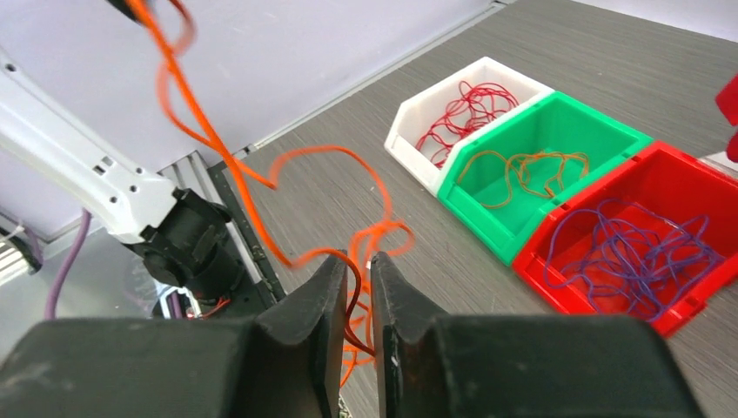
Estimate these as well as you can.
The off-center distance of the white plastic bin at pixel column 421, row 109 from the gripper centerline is 3.2 in right.
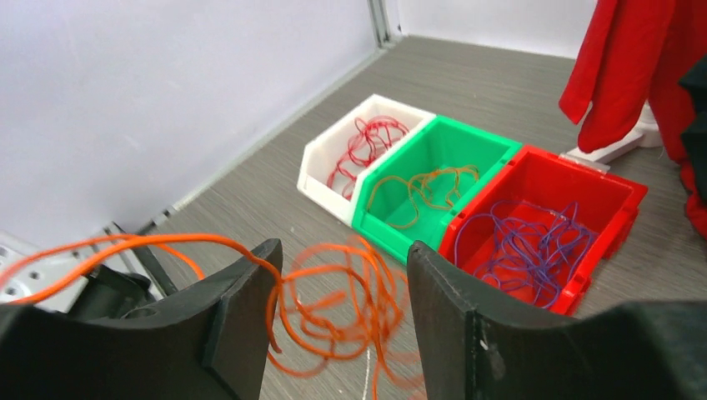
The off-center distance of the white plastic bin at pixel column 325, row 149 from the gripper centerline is 1.2 in left.
